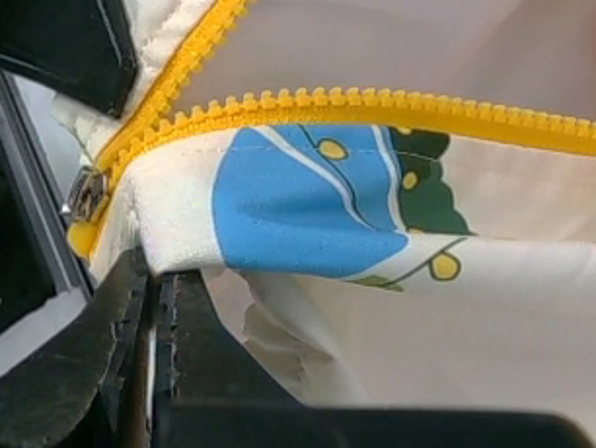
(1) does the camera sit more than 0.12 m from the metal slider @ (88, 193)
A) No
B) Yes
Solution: B
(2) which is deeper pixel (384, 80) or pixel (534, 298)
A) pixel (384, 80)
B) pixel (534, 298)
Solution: A
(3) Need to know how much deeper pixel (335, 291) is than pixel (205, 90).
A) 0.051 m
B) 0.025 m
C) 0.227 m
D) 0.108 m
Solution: B
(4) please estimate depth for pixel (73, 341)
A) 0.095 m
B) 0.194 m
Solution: A
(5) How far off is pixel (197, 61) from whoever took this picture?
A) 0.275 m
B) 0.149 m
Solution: B
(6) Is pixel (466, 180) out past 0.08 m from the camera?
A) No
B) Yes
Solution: B
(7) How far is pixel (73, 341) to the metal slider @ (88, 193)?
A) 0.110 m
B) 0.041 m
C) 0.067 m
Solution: C
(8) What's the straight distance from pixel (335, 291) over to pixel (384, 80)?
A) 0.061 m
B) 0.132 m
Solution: A
